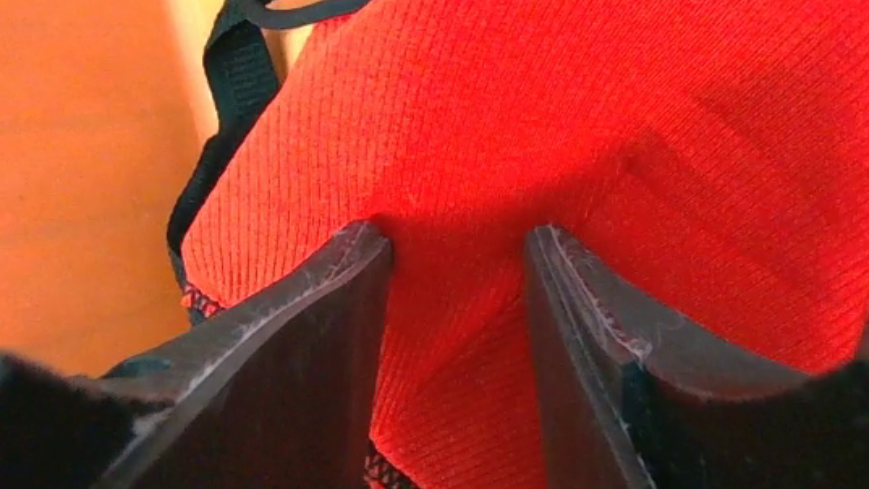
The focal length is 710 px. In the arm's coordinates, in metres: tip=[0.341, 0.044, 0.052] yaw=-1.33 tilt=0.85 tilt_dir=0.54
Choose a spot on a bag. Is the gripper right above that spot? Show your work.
Bag: at (686, 115)
Spot straight below the gripper: (454, 237)
Error right in the picture ≈ 0.047 m
Error up in the picture ≈ 0.027 m
Picture right, in the arm's axes = (cos(yaw), sin(yaw)) = (cos(-1.33), sin(-1.33)) = (0.238, -0.971)
Picture up, in the arm's axes = (-sin(yaw), cos(yaw)) = (0.971, 0.238)
Move = error right × picture right + error up × picture up = 0.047 × (0.238, -0.971) + 0.027 × (0.971, 0.238) = (0.037, -0.039) m
Goal = tip + move = (0.341, 0.044) + (0.037, -0.039) = (0.378, 0.005) m
Length of the move = √(0.037² + (-0.039)²) = 0.054 m
Lined up (within 0.02 m)? 0.054 ≥ 0.02, so no
